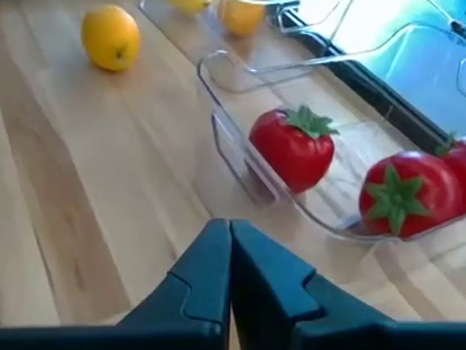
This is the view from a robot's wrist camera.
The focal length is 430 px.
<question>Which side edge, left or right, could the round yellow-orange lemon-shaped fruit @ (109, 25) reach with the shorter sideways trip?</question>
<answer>Left</answer>
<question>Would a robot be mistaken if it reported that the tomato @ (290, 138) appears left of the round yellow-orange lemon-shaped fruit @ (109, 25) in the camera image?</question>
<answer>Yes</answer>
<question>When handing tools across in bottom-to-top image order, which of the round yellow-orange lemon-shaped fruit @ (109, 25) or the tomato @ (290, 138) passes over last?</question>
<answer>The round yellow-orange lemon-shaped fruit</answer>
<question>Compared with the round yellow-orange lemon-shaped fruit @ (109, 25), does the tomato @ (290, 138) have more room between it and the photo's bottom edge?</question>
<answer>No</answer>
